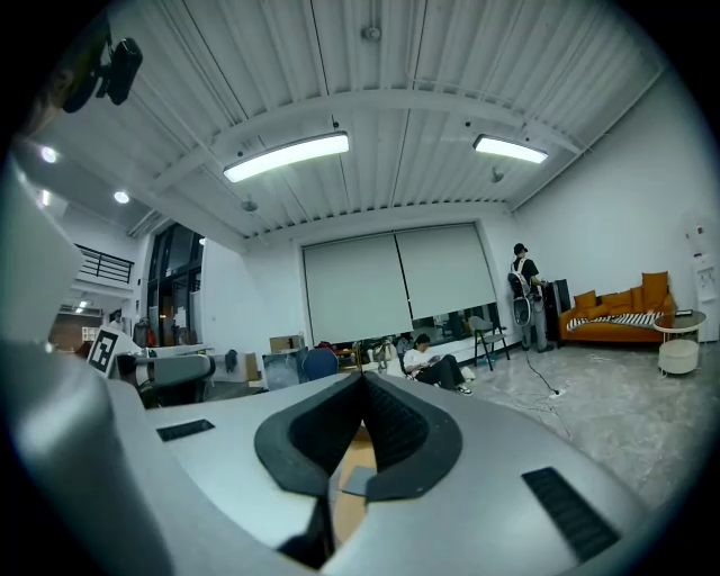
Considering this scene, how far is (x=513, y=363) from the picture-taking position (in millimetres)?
1902

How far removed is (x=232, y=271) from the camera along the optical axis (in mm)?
2842

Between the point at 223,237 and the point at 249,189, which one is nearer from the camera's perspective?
the point at 249,189

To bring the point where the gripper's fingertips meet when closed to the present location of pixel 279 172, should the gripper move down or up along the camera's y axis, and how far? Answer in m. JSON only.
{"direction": "up", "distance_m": 1.445}

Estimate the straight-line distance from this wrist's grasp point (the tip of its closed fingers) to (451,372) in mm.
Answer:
2034

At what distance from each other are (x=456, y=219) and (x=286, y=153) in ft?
9.88

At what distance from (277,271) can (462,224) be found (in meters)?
3.72

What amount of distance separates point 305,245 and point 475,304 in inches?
132.76

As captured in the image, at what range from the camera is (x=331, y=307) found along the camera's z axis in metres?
2.88

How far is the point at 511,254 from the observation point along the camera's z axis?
8.808 ft

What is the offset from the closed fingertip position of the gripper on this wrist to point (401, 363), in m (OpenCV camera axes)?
(0.555, 1.052, 2.223)

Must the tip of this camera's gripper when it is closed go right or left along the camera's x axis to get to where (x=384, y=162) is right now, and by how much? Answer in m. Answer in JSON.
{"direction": "right", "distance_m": 0.262}

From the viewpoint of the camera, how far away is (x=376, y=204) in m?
2.68

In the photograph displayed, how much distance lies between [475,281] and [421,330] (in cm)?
140.2

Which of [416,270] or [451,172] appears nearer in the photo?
[451,172]

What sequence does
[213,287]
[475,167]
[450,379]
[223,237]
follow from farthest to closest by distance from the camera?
[213,287] > [223,237] > [475,167] > [450,379]

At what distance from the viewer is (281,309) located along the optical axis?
8.890 feet

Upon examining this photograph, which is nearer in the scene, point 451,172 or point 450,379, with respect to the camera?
point 450,379

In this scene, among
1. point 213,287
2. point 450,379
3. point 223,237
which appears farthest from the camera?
point 213,287

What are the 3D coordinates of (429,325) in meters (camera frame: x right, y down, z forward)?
(1.141, 0.644, 2.799)

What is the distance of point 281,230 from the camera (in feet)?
9.44

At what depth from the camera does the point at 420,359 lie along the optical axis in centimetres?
217.0

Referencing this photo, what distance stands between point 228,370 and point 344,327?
214.1 cm

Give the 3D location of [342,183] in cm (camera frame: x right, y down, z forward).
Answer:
(-29.1, -144.4, 209.5)

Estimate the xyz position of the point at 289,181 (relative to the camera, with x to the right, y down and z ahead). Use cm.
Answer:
(-94.7, -137.2, 184.8)

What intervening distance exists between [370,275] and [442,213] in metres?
1.78

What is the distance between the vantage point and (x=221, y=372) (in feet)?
7.41
